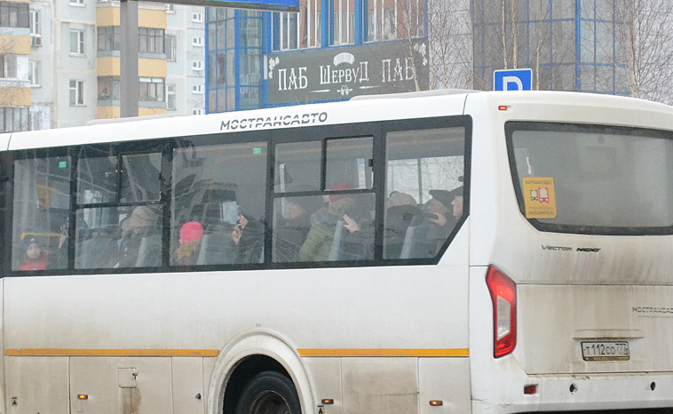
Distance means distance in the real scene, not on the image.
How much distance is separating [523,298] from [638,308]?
1.04m

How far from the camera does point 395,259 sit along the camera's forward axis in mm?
11760

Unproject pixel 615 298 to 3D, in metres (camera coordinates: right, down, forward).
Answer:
(1.95, 0.64, 11.63)

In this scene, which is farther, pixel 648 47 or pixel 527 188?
pixel 648 47

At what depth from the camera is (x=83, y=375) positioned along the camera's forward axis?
13.8 m

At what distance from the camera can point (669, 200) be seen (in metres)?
12.1

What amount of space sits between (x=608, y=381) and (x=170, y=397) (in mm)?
3641

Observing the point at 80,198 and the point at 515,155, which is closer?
the point at 515,155

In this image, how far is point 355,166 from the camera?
12.2 metres

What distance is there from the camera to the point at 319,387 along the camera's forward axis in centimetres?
1211

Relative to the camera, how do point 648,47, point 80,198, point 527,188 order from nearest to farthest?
point 527,188
point 80,198
point 648,47

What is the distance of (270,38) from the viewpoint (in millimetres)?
71288

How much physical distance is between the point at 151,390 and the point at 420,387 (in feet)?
9.18

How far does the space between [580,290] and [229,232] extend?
294cm

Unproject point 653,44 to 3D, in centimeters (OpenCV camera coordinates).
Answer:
(1072, -547, 5620)

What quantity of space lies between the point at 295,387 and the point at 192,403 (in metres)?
1.06

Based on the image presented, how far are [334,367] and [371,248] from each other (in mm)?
919

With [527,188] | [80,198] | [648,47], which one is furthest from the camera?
[648,47]

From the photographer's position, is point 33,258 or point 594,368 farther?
point 33,258

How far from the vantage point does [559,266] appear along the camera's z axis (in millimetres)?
11318

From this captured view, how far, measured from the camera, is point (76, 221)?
14015 millimetres

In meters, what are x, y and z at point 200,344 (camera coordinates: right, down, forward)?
(-1.07, 1.08, 12.99)

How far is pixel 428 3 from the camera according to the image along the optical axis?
59.9 metres
